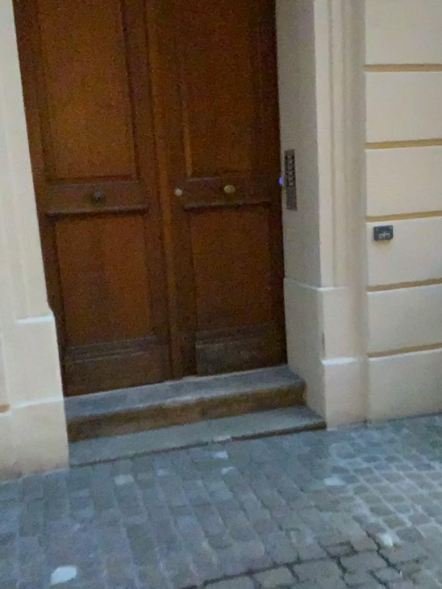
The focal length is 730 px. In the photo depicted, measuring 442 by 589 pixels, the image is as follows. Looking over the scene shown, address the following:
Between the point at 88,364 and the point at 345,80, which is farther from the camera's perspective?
the point at 88,364

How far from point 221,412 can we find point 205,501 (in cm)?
97

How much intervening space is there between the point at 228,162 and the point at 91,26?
1014mm

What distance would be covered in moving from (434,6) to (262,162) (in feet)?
4.01

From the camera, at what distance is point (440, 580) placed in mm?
2450

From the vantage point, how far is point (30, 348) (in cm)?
349

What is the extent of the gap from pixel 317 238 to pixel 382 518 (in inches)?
61.4

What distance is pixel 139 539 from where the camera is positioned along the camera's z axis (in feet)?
9.41

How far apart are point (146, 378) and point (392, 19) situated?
2340 mm

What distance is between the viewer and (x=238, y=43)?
4.16m

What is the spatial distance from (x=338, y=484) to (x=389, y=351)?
0.99 m

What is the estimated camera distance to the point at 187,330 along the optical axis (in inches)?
169

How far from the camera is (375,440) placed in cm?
380

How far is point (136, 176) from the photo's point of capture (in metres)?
4.07

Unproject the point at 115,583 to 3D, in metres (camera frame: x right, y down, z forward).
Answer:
(-0.37, 1.02, 2.57)

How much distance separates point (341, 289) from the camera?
3.89m

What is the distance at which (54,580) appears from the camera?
2616 millimetres

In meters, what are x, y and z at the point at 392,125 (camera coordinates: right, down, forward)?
(0.90, -0.88, 3.81)

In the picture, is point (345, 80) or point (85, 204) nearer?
point (345, 80)

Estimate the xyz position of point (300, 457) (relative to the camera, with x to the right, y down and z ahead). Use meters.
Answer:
(0.40, 0.82, 3.63)
